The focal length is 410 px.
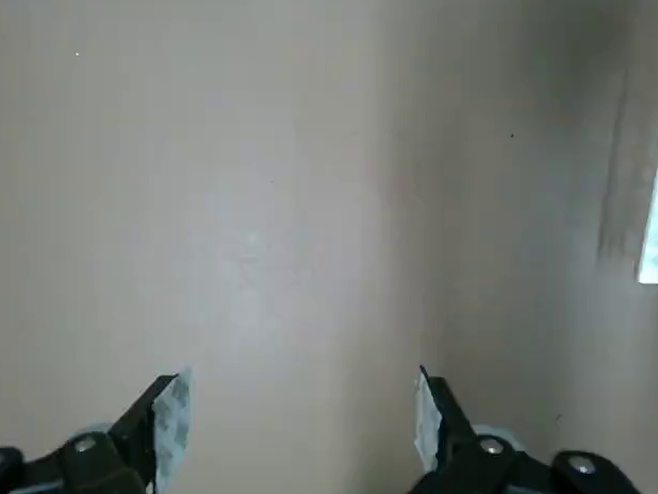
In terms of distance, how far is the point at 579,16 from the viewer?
0.475 metres

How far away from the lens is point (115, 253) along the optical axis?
550mm

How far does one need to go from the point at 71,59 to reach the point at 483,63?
0.499 m

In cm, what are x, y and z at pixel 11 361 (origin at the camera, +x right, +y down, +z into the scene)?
(-45.9, 16.5, 58.7)

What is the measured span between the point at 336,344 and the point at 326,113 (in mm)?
304

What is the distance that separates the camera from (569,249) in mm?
531

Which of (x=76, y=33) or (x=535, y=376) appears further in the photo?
(x=535, y=376)

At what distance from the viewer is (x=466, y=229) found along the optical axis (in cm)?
53.0

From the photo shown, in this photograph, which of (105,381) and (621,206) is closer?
(621,206)

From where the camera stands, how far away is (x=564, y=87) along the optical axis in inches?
19.35

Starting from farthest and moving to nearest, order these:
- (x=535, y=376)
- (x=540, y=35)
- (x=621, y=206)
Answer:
1. (x=535, y=376)
2. (x=621, y=206)
3. (x=540, y=35)

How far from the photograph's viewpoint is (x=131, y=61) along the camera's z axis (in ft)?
1.639

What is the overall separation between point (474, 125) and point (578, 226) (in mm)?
188

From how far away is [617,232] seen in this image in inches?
20.66

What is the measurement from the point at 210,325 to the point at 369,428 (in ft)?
0.892

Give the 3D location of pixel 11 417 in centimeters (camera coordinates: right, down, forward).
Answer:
(-47.3, 25.5, 60.6)

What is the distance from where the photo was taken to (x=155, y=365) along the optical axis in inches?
22.91

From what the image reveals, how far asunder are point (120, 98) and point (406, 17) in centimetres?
36.0

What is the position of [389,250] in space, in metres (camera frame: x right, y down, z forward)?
(0.078, 0.005, 0.538)

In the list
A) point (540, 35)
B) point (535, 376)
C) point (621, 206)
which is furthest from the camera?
point (535, 376)

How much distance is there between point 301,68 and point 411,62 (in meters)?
0.131

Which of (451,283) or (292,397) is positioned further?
(292,397)

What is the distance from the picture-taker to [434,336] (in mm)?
561
